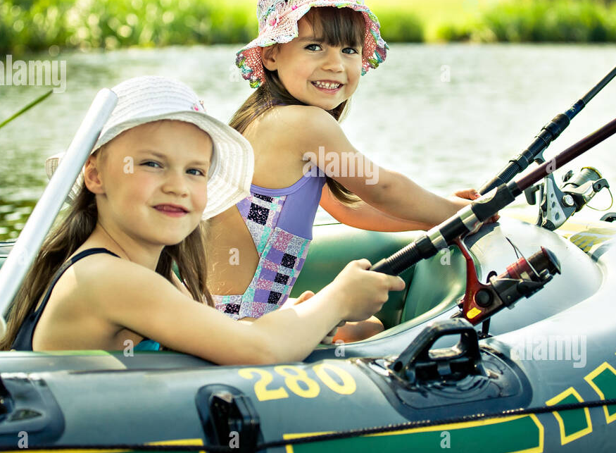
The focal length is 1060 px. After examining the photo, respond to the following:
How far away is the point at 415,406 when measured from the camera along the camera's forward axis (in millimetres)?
2016

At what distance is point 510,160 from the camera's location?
9.04 feet

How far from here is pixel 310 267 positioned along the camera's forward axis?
3.16 meters

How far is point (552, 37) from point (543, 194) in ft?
57.9

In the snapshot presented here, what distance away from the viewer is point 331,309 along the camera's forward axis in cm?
217

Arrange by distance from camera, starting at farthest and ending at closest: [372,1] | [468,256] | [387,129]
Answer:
[372,1] > [387,129] > [468,256]

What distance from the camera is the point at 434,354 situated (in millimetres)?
2094

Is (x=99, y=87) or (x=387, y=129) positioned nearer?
(x=387, y=129)

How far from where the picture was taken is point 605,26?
63.4ft

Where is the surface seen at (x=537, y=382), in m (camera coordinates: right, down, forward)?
(0.46, 0.31, 2.13)

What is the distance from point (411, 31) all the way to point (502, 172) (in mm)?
18122

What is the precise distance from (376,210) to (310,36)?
563 millimetres

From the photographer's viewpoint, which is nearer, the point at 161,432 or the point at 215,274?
the point at 161,432

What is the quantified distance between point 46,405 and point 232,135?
69 cm

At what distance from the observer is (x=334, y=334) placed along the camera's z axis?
7.90 ft

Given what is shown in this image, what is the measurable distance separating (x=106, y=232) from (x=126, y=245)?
46 mm

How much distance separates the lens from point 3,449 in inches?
69.5

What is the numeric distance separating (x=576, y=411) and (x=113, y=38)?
53.3 ft

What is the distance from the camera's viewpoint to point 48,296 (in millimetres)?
2068

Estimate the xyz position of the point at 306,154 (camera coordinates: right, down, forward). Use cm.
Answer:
(0, -18, 263)

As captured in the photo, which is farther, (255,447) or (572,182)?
(572,182)

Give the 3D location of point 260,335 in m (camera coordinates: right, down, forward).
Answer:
(-0.09, 0.21, 2.07)

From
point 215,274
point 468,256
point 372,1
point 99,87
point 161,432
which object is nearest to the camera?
point 161,432
